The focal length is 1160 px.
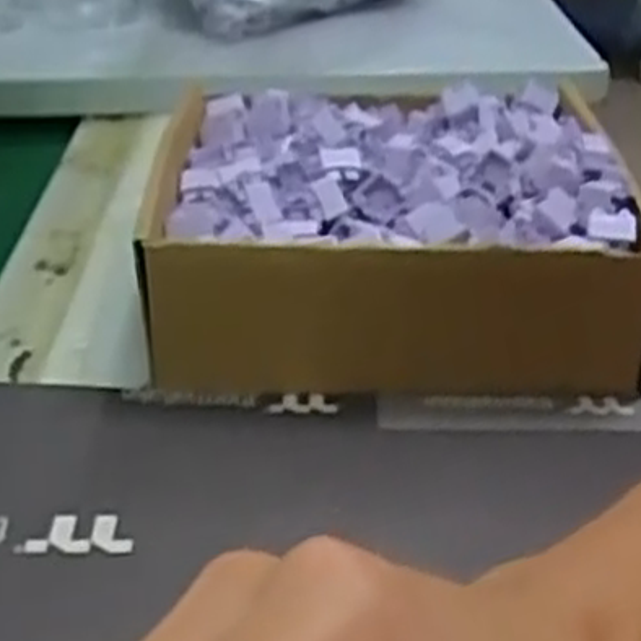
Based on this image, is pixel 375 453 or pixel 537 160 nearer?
pixel 375 453

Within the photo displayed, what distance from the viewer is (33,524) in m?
0.40

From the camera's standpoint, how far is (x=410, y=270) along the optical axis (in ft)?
1.44

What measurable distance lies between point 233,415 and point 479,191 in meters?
0.15

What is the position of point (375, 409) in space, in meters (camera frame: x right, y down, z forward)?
(0.022, 0.035, 0.460)

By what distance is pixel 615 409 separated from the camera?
1.518 ft

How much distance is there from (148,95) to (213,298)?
36.5 centimetres

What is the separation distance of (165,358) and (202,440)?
0.04 m

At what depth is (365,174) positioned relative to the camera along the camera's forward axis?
54.0 centimetres

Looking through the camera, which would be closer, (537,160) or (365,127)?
(537,160)

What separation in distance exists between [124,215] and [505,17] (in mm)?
625

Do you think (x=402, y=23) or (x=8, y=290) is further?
(x=402, y=23)

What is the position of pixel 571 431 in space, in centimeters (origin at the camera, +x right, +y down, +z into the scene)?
(9.8, 4.4, 44.9)

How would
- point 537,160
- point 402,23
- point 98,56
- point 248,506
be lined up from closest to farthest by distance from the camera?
point 248,506 → point 537,160 → point 98,56 → point 402,23

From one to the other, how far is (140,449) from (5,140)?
0.42m

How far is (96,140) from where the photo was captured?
0.73 meters

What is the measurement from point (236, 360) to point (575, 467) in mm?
136

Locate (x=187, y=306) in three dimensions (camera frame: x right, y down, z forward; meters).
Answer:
(-0.050, -0.005, 0.439)

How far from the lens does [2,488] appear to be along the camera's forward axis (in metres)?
0.41

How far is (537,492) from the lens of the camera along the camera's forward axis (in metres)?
0.44

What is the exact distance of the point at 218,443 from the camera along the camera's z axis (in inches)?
17.38

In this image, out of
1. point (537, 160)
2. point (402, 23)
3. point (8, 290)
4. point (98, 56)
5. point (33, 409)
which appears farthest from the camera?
point (402, 23)

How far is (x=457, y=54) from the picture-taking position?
3.580ft
